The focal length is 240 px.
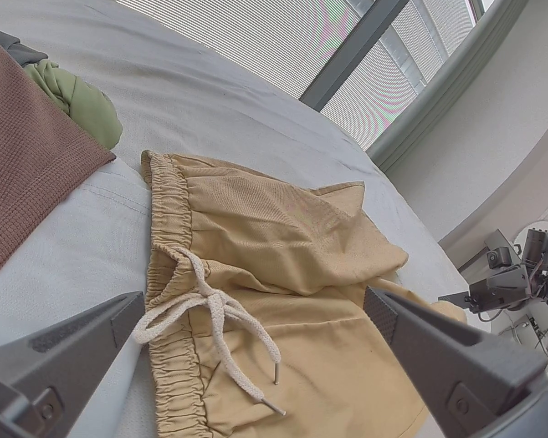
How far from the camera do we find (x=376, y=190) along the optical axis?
846mm

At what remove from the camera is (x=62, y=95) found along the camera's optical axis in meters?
0.137

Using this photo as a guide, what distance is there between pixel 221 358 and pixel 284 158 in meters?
0.396

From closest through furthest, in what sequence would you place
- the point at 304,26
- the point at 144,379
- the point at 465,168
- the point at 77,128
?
the point at 144,379 → the point at 77,128 → the point at 304,26 → the point at 465,168

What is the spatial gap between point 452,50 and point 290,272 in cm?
228.4

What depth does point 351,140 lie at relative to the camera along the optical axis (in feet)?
4.611

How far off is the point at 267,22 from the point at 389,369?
1363 mm

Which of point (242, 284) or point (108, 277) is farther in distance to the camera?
point (242, 284)

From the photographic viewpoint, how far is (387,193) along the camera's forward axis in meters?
0.970

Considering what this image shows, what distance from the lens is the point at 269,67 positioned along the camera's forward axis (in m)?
1.152

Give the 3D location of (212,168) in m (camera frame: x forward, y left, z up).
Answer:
(0.216, 0.059, 0.048)

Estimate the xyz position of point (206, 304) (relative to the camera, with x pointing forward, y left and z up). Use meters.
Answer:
(0.147, 0.042, -0.056)

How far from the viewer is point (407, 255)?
43.0cm

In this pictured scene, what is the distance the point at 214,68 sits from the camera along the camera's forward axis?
2.042 ft

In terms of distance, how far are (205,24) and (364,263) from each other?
1.178m

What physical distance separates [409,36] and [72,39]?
5.934ft

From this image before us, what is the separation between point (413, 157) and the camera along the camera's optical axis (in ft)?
6.226

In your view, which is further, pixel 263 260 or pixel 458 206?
pixel 458 206

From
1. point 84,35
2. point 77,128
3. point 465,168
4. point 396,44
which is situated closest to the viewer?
point 77,128

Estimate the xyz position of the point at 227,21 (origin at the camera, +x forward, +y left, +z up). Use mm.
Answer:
(863, 204, 937)

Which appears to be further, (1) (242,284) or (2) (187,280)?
(1) (242,284)

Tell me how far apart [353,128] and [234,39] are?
1.093 m

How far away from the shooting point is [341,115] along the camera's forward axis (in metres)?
1.518
